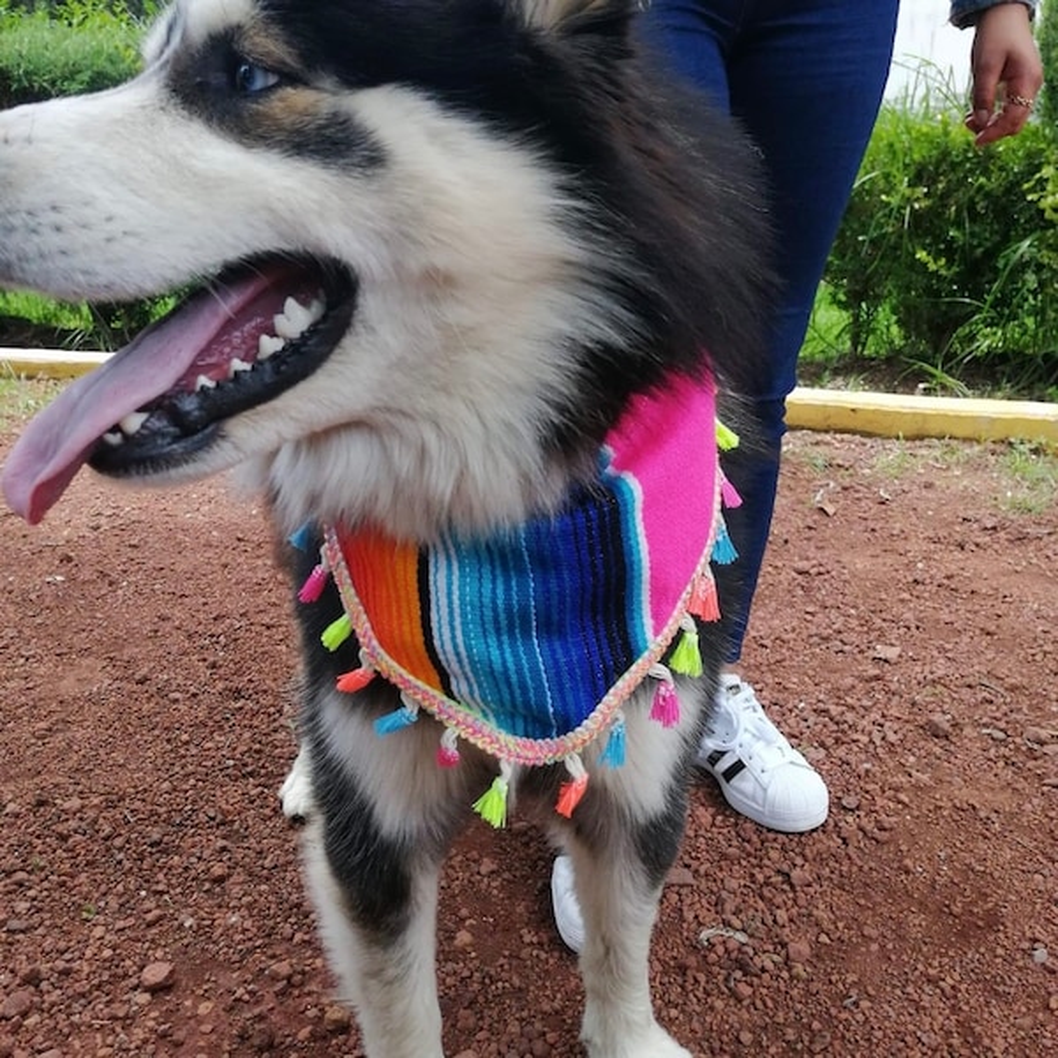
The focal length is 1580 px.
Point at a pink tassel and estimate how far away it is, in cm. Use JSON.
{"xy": [572, 787], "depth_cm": 121.9}
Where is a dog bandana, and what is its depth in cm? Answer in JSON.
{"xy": [549, 602], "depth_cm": 118.0}
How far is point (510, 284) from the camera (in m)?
1.090
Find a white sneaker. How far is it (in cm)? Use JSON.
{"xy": [760, 764], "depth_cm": 165.6}
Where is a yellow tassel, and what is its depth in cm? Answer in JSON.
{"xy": [494, 799], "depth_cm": 120.6}
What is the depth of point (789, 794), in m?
1.628
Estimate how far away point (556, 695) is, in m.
1.192
